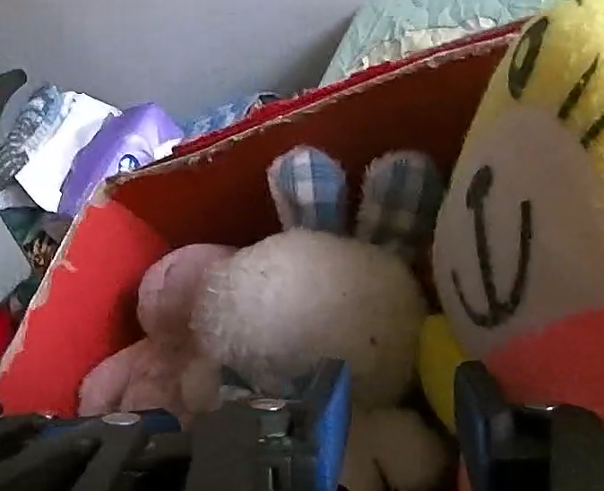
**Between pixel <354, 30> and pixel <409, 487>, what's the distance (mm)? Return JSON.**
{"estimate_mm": 491}

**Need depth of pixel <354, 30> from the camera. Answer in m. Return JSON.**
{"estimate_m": 0.602}

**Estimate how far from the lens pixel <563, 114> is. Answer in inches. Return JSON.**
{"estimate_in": 4.8}

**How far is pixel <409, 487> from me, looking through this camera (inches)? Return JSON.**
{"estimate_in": 7.7}

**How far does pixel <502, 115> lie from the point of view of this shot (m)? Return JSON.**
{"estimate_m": 0.145}

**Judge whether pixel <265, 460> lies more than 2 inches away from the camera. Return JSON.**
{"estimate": true}

